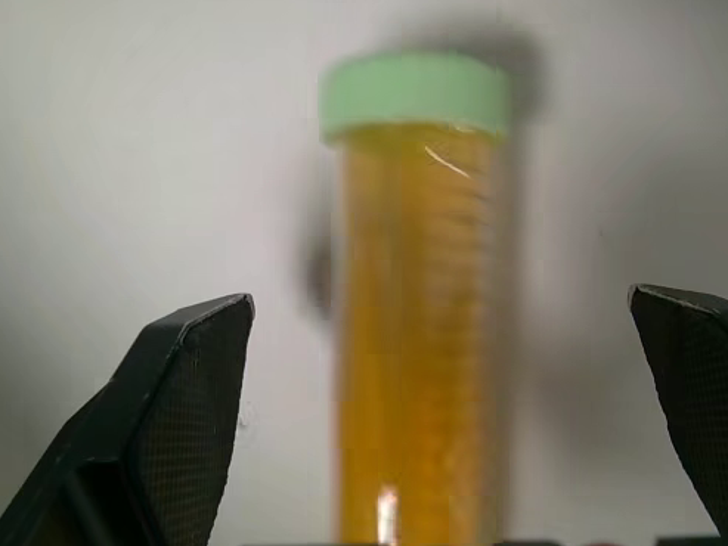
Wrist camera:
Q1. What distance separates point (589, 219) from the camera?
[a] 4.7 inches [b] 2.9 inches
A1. [a] 4.7 inches

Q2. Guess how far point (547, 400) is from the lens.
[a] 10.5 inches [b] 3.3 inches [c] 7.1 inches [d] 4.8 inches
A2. [d] 4.8 inches

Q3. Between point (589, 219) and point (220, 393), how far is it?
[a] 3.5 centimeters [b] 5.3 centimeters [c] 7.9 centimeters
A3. [c] 7.9 centimeters

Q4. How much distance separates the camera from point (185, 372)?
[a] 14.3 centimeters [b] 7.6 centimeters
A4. [b] 7.6 centimeters

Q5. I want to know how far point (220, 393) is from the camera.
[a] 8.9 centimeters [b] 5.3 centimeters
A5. [a] 8.9 centimeters

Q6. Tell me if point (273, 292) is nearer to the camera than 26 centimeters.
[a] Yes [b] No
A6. [a] Yes

